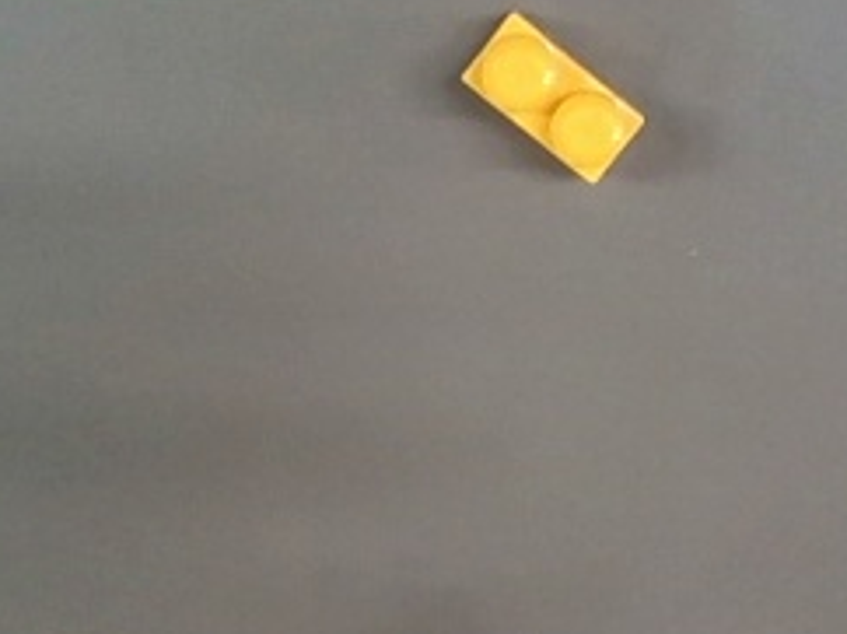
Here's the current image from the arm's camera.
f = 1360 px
How long do you think the yellow block is?
Around 2.4 in
Grasp planning: width of the yellow block?
Around 1.2 in
